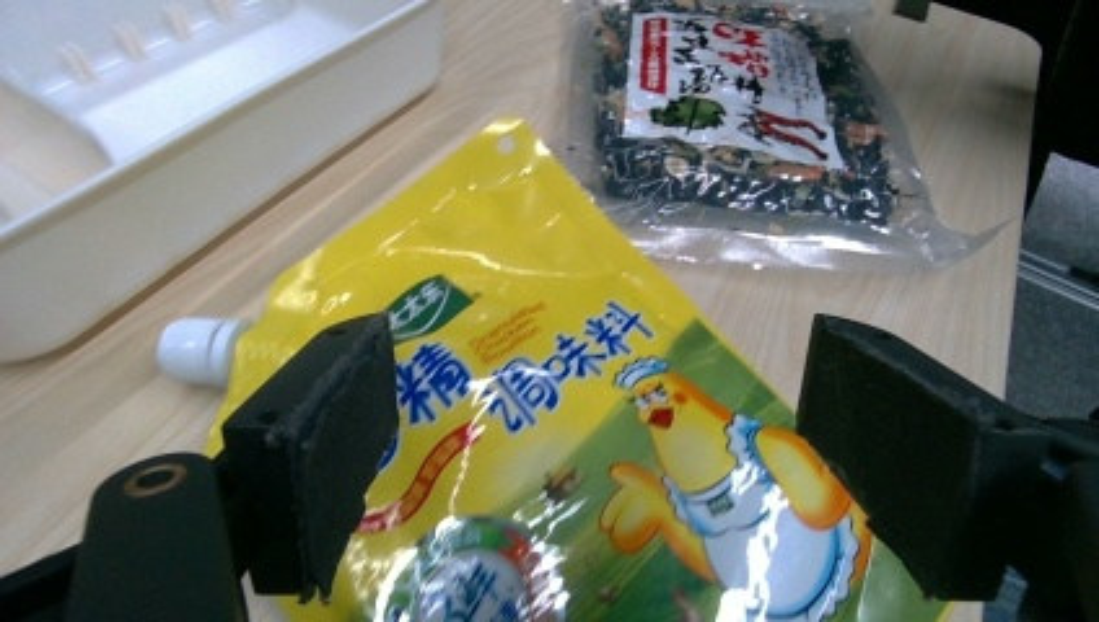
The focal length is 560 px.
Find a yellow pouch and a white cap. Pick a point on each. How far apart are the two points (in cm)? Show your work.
Yellow pouch: pixel (605, 488), depth ≈ 14.4 cm
White cap: pixel (195, 343), depth ≈ 16.2 cm
Difference in the image plane ≈ 12.2 cm
Depth difference = 16.2 - 14.4 = 1.8 cm
Straight-line distance = √(difference in the image plane² + depth difference²) = √(12.2² + 1.8²) = 12.3 cm
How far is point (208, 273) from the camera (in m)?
0.201
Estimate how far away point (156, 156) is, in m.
0.161
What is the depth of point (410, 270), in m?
0.192
